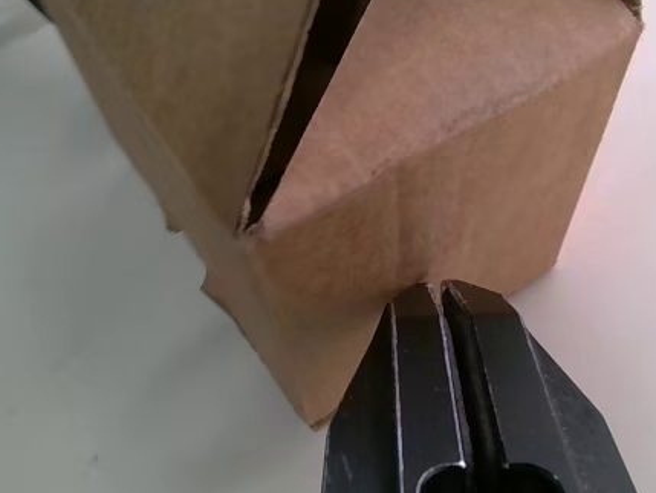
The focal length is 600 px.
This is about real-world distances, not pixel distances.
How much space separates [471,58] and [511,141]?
1.3 cm

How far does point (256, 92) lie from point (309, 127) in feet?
0.04

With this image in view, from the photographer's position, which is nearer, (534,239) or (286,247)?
(286,247)

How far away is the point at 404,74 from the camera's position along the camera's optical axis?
7.8 centimetres

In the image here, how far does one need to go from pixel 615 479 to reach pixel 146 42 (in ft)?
0.24

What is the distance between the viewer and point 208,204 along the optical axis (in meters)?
0.07

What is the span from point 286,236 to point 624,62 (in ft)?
0.19

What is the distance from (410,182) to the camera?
0.249 ft

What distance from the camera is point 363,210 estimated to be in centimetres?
7.4

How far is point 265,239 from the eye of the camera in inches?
2.71

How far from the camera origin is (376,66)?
7.8 cm

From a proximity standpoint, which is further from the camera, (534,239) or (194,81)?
(534,239)

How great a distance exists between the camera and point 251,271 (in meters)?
0.07

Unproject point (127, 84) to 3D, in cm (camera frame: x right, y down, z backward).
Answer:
(-2.7, -2.2, -8.5)

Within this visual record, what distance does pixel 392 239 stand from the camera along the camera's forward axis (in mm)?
83

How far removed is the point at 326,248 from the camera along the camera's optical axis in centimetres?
7.5

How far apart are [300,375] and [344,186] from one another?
1.52 inches

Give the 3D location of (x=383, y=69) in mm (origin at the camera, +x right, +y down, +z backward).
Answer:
(7, -23, -78)

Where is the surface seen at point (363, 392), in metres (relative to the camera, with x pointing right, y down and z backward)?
(0.004, 0.017, -0.069)

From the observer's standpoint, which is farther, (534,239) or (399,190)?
(534,239)

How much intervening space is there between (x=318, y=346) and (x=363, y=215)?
0.03 metres
